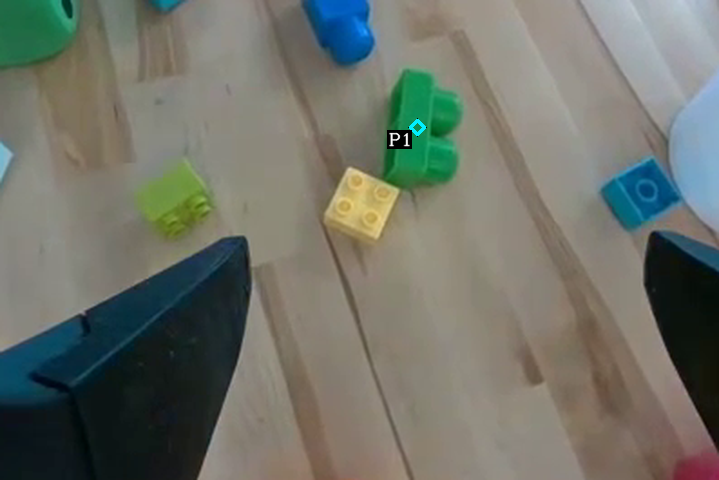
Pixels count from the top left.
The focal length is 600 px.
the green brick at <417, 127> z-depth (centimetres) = 33.4
